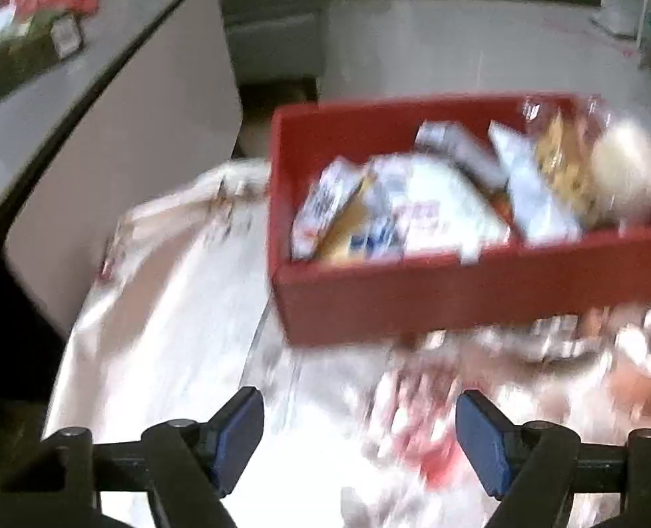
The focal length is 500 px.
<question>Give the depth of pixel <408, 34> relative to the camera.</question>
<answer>The depth is 133.9cm.</answer>
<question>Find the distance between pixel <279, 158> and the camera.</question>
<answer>32.9cm, roughly.</answer>
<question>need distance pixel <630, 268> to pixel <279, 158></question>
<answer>The distance is about 23.7cm.</answer>
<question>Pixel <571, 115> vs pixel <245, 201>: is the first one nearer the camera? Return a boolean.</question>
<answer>True</answer>
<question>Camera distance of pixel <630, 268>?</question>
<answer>About 25.9cm.</answer>
